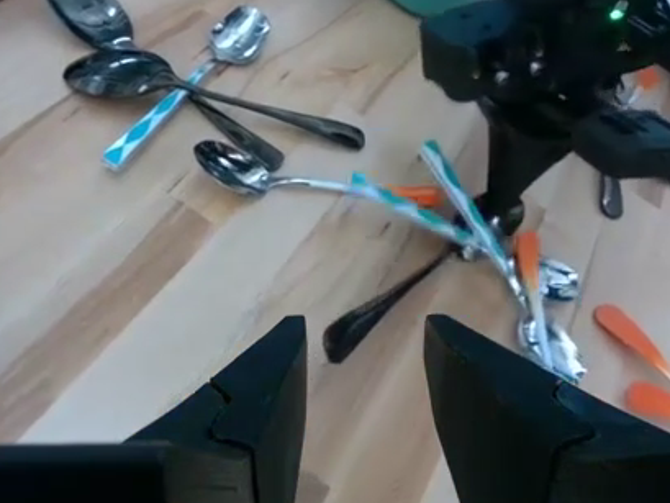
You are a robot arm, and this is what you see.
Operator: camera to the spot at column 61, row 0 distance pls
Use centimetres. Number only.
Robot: 33.4
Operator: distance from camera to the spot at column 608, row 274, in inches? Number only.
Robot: 15.6
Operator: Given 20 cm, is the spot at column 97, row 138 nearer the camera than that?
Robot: no
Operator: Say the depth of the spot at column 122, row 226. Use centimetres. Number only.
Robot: 29.7
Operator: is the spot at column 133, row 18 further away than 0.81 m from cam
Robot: no
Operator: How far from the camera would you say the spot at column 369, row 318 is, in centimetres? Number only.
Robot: 31.2
